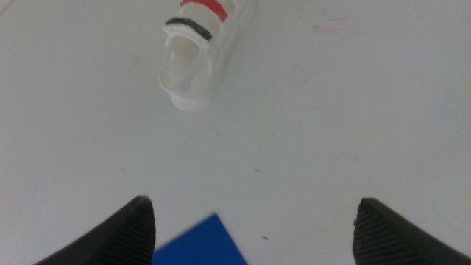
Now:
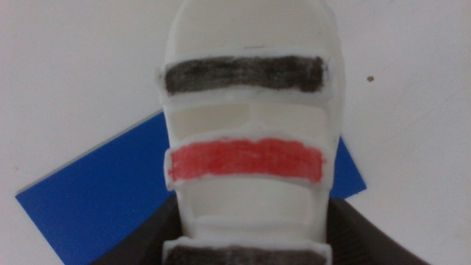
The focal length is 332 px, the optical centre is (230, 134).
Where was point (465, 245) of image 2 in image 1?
out of view
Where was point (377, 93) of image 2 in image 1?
[268, 250]
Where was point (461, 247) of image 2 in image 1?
out of view
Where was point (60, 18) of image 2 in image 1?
[89, 199]
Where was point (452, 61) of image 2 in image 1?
[313, 231]
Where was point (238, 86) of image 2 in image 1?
out of view
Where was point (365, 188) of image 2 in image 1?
out of view
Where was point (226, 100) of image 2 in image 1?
out of view
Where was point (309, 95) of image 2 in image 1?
out of view
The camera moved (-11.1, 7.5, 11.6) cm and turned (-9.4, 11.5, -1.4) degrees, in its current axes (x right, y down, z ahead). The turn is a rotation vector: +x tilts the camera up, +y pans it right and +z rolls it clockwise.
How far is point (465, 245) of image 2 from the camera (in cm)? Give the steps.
Same point in image 1: out of view, so can't triangulate
Estimated depth ≈ 19.8 cm
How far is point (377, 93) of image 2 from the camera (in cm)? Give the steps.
Same point in image 1: (268, 250)
Lens distortion: small
Without the rotation = (268, 250) rotated by (9.4, -11.5, 1.4) degrees = (199, 191)
Parallax in x = 199 - 377 = -178 px
Pixels from centre = 199 - 230 = -31 px
Depth = (focal length · move right - pixels from centre · move ahead) / parallax = (332 · (-11.1) - (-31) · 11.6) / (-178) = (-3685.2 - (-359.6)) / (-178) = -3325.6 / (-178) = 18.7 cm
